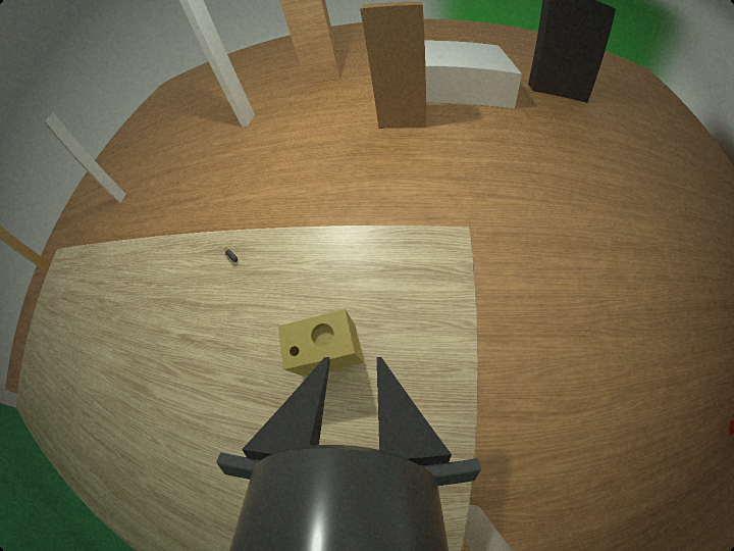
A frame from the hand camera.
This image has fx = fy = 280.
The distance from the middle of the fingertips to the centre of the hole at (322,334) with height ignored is 0.086m.
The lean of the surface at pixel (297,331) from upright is 90°.
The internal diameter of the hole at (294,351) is 0.013m.
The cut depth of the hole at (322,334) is 0.010m.
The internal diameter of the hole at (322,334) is 0.028m.
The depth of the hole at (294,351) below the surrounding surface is 0.025m.
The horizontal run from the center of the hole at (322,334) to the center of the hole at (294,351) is 0.039m.
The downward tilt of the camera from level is 63°.
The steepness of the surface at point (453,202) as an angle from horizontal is 0°.
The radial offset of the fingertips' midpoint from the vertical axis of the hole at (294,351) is 0.106m.
